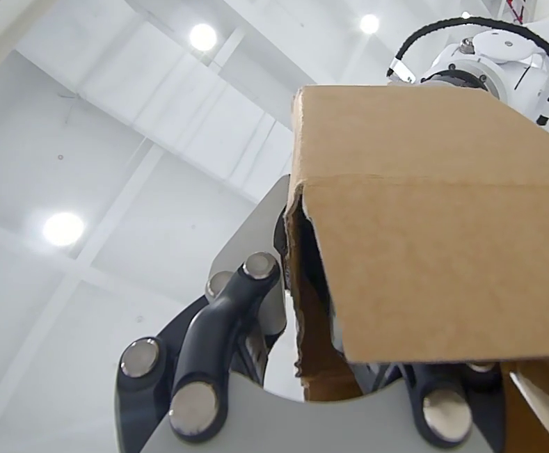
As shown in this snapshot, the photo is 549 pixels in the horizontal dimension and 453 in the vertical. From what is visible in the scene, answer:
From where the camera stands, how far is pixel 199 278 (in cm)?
343.5

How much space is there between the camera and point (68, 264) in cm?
294.5

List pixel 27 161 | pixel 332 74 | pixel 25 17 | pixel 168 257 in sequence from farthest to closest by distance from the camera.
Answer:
pixel 332 74 → pixel 168 257 → pixel 27 161 → pixel 25 17

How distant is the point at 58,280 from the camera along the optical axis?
292.9 cm

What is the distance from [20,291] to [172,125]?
1.71m

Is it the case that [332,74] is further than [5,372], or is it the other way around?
[332,74]

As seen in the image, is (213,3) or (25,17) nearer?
(25,17)

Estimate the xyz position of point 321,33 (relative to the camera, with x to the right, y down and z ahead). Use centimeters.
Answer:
(54.0, -252.2, 410.3)

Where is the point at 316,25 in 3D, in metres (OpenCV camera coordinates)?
(0.472, -2.606, 4.068)

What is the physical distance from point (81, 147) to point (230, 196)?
133.0cm

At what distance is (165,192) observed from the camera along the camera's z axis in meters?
3.21

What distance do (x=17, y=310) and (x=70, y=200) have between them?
35.27 inches

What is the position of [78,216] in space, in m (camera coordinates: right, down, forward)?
(-1.606, -0.075, 2.957)

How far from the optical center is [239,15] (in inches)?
131.01

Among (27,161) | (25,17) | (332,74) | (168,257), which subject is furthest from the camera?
(332,74)

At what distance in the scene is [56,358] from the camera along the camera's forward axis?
2967 millimetres

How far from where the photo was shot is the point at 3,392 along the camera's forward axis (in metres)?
2.82

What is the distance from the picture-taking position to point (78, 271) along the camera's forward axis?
295.9cm

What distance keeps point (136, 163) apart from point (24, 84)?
39.10 inches

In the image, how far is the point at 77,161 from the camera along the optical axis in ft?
9.55

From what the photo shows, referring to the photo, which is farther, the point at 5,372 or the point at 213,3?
the point at 213,3

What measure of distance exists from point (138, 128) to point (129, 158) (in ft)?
1.20

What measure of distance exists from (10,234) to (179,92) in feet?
5.49
